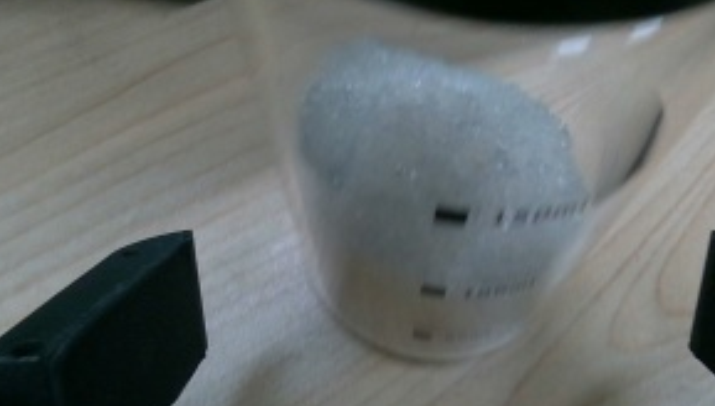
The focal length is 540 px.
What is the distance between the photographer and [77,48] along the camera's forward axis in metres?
0.163

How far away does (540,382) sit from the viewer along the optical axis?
0.356ft

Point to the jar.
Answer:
(451, 186)

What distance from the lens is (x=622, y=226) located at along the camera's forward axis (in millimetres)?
126

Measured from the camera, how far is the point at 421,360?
112 millimetres

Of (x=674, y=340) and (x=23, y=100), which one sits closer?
(x=674, y=340)

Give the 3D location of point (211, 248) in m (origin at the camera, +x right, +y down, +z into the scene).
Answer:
(-0.034, 0.011, 0.127)

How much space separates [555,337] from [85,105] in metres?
0.135

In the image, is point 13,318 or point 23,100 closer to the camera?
point 13,318

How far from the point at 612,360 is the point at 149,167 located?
0.390ft

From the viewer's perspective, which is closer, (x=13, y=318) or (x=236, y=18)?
(x=13, y=318)

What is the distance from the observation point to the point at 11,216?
134 mm

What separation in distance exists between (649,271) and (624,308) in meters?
0.012

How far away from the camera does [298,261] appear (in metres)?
0.125

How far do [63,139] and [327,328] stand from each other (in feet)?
0.287

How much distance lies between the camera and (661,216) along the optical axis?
0.127 m

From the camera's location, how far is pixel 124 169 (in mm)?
140

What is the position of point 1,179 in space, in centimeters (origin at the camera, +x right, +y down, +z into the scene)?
(-8.9, -0.6, 14.0)
